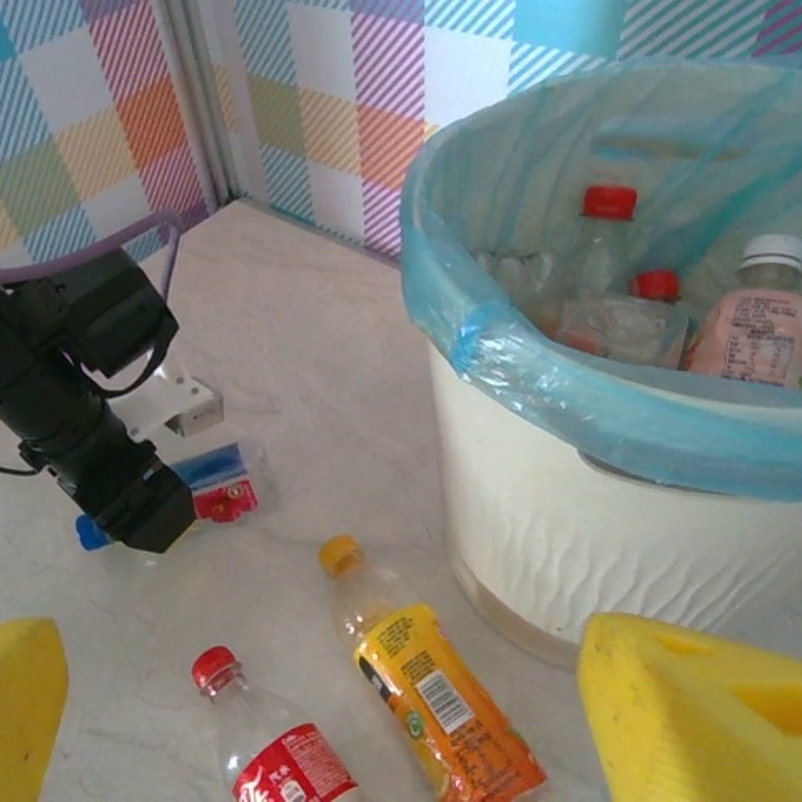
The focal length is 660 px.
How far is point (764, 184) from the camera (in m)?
0.373
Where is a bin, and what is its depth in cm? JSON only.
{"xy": [672, 497], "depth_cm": 25.5}
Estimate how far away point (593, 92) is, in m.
0.376
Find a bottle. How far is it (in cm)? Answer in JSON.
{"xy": [475, 759], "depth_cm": 36.1}
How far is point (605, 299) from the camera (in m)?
0.400
